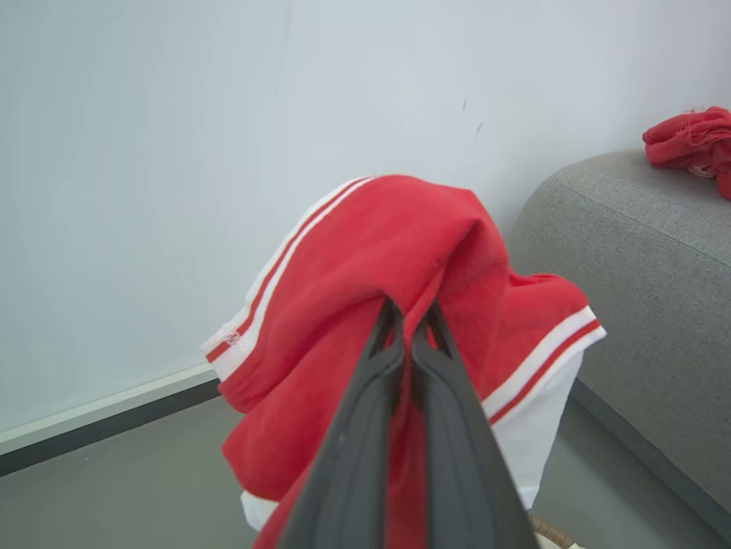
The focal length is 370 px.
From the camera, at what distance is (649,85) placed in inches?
26.30

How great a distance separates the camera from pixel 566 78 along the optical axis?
1.889 feet

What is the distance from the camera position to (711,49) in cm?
68.8

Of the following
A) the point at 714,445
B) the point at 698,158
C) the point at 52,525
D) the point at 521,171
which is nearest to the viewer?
the point at 714,445

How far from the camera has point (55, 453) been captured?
19.87 inches

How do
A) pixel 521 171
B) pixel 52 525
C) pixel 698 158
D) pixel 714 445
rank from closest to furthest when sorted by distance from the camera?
pixel 714 445, pixel 698 158, pixel 52 525, pixel 521 171

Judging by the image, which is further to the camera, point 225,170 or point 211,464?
point 211,464

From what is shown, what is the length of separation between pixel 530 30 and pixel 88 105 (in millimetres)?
539

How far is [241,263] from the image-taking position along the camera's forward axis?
50.4 cm

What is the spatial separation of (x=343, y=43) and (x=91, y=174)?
29.0 cm

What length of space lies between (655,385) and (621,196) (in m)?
0.22

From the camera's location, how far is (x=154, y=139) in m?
0.39

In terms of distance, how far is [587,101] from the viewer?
622 millimetres

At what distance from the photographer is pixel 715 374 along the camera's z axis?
317 millimetres

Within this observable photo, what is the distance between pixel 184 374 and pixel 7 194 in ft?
0.96

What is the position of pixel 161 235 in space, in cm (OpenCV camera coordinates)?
(-22.8, -4.4, 44.3)

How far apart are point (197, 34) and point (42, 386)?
443 mm

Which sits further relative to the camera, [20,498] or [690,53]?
[690,53]

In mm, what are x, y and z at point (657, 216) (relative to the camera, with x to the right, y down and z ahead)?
(326, -66, 378)

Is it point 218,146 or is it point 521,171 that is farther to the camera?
point 521,171

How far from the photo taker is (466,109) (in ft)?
1.74

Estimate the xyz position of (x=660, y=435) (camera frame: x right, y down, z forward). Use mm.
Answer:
(339, 185, 376)

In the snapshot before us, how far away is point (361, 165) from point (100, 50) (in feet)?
0.93
